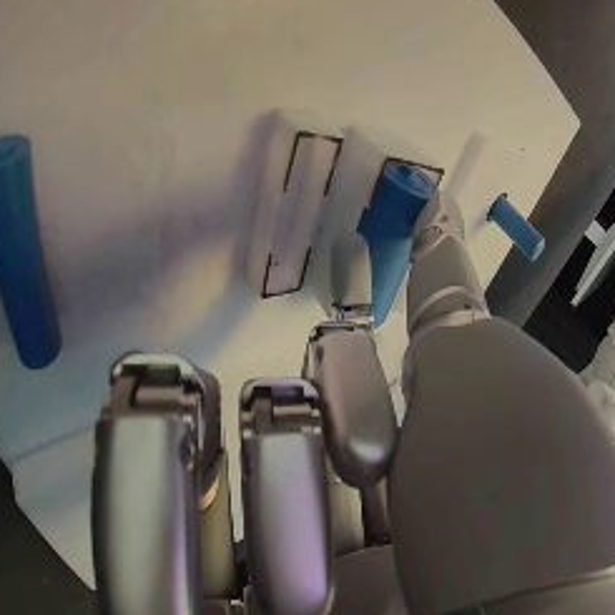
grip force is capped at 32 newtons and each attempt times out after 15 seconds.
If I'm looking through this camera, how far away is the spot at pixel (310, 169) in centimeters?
Approximately 10.9 centimetres
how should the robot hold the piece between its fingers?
with a gentle, steady pinch
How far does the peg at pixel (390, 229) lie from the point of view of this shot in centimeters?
Approximately 12.3 centimetres
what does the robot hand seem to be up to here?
picking up or placing a blue peg
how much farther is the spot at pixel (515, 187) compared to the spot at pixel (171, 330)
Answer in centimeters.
Approximately 8.8 centimetres
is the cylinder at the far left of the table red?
no, it's blue
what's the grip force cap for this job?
32 newtons
